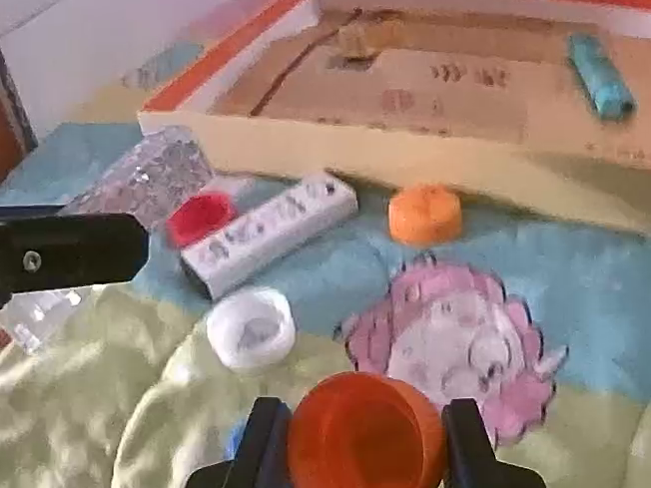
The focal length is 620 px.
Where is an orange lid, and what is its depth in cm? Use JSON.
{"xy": [422, 215], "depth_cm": 24.4}
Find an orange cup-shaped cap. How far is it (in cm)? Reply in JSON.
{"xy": [367, 448], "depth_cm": 10.6}
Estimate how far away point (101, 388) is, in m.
0.210
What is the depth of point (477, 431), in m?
0.101
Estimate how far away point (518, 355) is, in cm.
20.3
